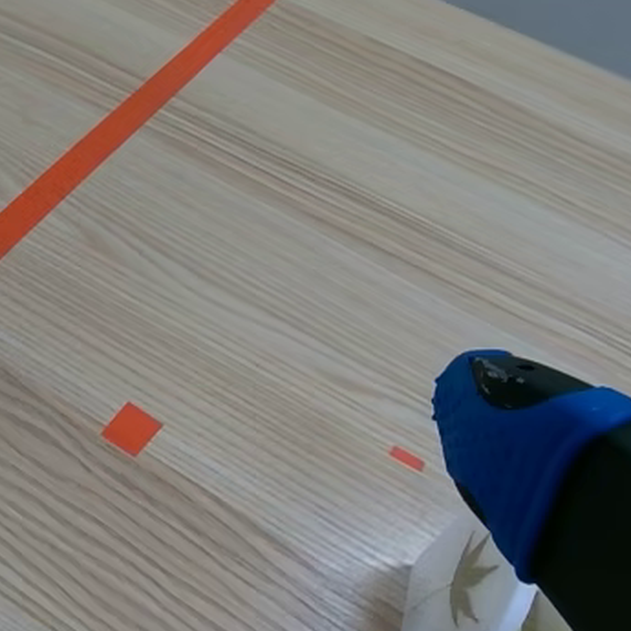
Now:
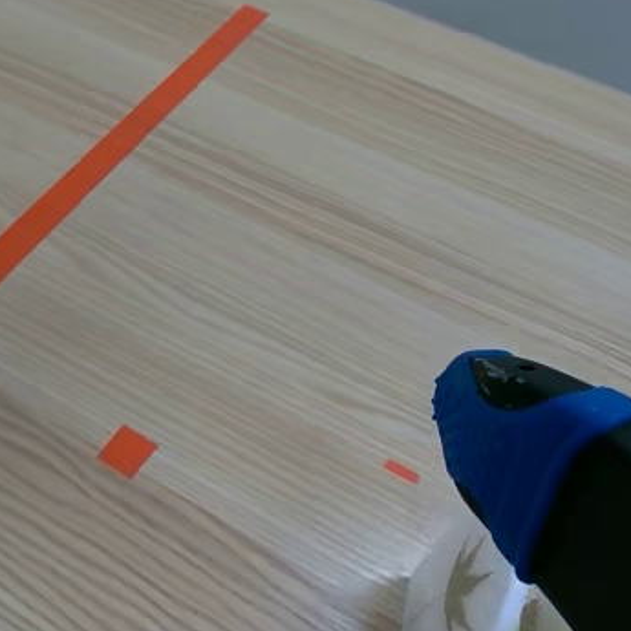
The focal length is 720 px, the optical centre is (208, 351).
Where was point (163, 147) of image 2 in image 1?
[174, 122]
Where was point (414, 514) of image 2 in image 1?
[418, 502]
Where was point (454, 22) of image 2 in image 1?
[468, 9]
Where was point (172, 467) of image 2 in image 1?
[176, 447]
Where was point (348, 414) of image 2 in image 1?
[355, 399]
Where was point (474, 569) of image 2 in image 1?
[482, 561]
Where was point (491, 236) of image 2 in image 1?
[503, 225]
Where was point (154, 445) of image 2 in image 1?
[158, 424]
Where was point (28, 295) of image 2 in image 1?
[34, 268]
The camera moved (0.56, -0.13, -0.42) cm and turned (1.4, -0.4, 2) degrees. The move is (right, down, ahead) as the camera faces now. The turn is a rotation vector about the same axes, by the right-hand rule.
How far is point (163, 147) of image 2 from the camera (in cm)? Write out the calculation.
In image 1: (174, 122)
Lens distortion: small
Corrected for the turn = (174, 122) rotated by (-1.4, 0.4, -2) degrees = (172, 143)
Shift in x = 172 - 163 = 9 px, too small to triangulate
Depth by eye ≈ 42.1 cm
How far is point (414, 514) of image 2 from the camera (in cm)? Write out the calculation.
In image 1: (418, 502)
Lens distortion: small
Corrected for the turn = (418, 502) rotated by (-1.4, 0.4, -2) degrees = (430, 513)
Shift in x = 430 - 414 = 16 px
Pixels from centre = 430 - 208 = 222 px
Depth = (focal length * move right - pixels from centre * move ahead) / shift = (720 * 0.56 - 222 * (-0.42)) / 16 = (403.2 - (-93.24)) / 16 = 496.44 / 16 = 31.0 cm
